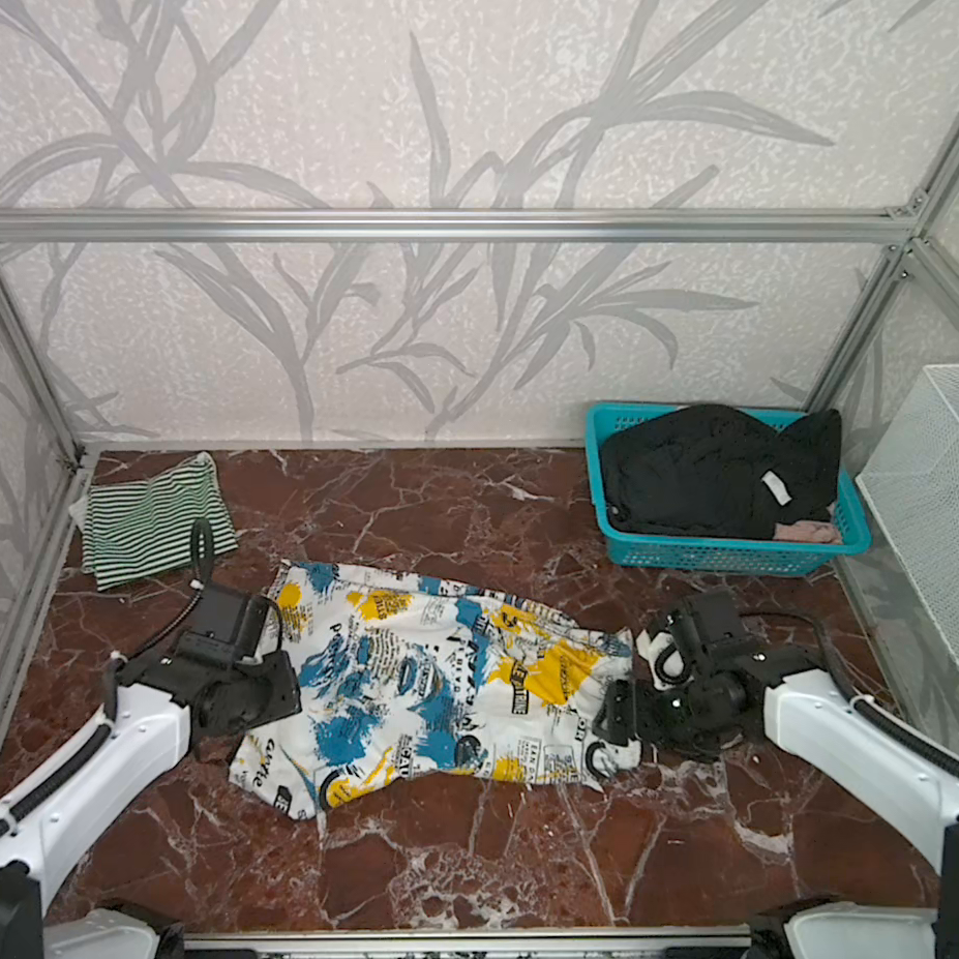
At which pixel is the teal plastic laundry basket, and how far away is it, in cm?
(805, 547), 102.7 cm
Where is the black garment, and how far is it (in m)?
(715, 472), 1.066 m
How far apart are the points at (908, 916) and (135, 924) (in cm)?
59.1
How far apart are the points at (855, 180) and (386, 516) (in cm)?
75.3
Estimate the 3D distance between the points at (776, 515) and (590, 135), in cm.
54.9
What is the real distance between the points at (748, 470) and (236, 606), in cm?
76.1
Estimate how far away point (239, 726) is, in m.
0.781
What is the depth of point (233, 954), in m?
0.766
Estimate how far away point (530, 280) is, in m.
1.064
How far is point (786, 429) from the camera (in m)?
1.152
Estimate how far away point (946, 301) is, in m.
0.927
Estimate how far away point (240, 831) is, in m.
0.857
